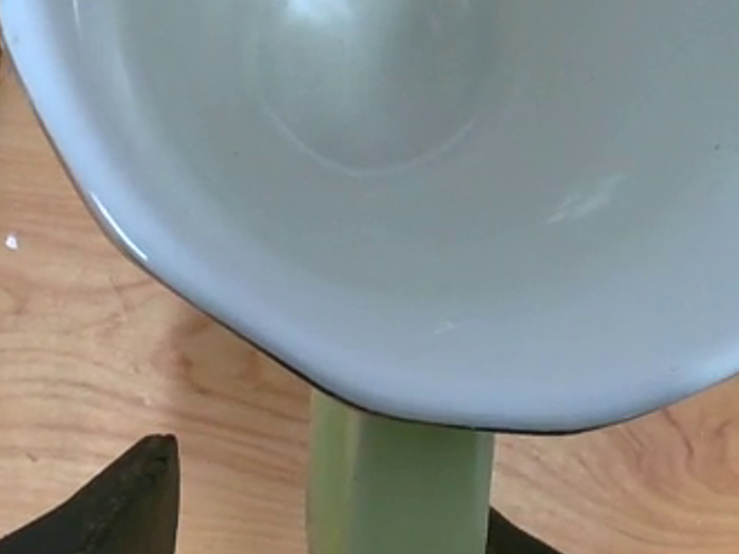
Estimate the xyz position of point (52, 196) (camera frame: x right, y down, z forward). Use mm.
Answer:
(-67, -17, 182)

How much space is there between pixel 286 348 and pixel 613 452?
15.5cm

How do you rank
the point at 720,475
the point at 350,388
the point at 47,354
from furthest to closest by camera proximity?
the point at 720,475
the point at 47,354
the point at 350,388

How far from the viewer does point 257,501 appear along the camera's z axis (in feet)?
0.646

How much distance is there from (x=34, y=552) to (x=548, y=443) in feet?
0.454

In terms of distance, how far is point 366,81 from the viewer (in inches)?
6.07

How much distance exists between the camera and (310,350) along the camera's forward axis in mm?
70

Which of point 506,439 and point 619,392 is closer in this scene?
point 619,392

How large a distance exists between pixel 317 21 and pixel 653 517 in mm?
139

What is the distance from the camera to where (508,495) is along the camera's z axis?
0.669 feet

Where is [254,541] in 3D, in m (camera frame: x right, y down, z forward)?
(-0.027, 0.062, 0.198)

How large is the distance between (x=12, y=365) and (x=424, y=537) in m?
0.128

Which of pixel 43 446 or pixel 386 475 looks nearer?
pixel 386 475

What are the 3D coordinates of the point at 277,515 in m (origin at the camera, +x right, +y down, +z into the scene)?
(-0.022, 0.055, 0.198)

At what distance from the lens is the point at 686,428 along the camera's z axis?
20.7 centimetres

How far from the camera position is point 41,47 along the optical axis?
6.4 cm

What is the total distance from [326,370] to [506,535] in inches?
1.70

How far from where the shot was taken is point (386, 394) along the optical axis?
0.071 metres

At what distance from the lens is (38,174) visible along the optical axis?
7.12 inches

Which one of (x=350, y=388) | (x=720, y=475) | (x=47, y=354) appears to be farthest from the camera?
(x=720, y=475)

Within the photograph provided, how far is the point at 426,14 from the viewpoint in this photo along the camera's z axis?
0.153 m

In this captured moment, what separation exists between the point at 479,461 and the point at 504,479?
0.389ft
